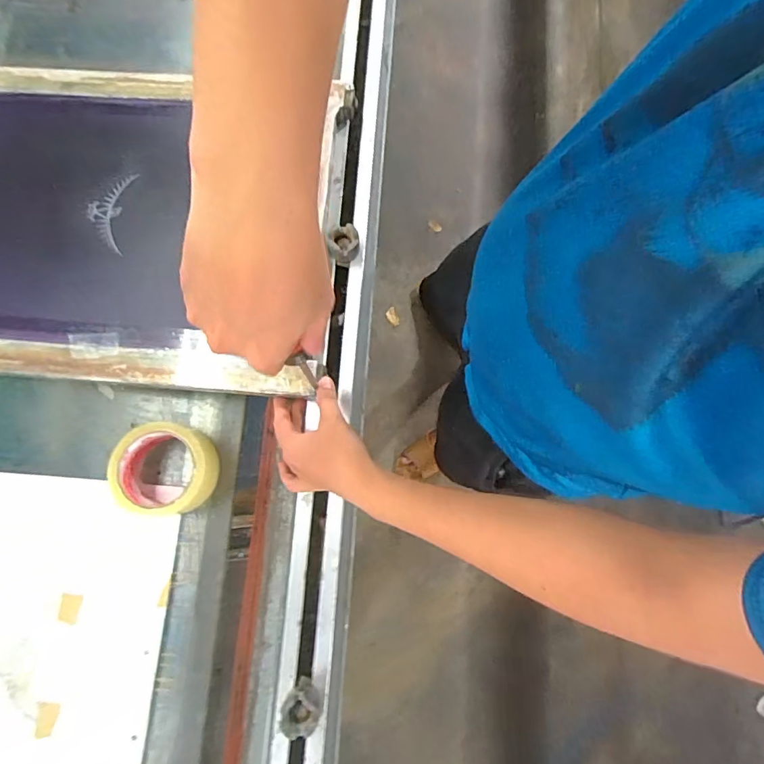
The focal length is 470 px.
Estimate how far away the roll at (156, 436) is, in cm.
51.7
